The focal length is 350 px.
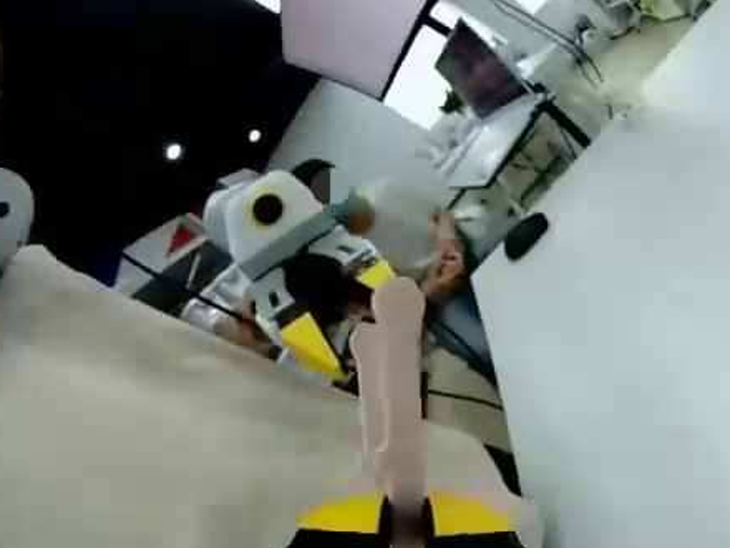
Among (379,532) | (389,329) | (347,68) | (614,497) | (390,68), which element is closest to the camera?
(379,532)

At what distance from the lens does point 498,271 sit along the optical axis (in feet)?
1.992

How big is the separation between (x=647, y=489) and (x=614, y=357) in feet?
0.453

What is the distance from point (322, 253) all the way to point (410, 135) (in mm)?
4485

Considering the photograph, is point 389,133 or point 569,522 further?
point 389,133

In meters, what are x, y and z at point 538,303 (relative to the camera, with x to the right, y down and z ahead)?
(0.236, 0.034, 0.439)

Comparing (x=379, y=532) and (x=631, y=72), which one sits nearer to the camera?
(x=379, y=532)

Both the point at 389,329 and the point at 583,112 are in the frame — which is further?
the point at 583,112

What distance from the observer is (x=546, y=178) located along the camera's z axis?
2455 mm

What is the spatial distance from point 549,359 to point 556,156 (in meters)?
2.656

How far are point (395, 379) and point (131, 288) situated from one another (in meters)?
2.110

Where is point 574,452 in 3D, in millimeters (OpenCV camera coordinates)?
(186, 154, 242)

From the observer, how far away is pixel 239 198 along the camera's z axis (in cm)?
23.8

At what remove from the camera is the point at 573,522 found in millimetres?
194

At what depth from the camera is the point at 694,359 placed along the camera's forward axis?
0.180 meters

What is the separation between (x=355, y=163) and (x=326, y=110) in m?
0.865

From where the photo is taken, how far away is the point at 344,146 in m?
4.568

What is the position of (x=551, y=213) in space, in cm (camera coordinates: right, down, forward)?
(31.8, -11.6, 54.6)

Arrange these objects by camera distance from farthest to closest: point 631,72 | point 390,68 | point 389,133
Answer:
point 389,133 > point 631,72 > point 390,68

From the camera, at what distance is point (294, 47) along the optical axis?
887 millimetres

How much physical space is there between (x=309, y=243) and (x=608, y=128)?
0.609m

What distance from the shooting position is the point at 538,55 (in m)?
1.819

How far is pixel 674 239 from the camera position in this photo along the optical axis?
262 millimetres
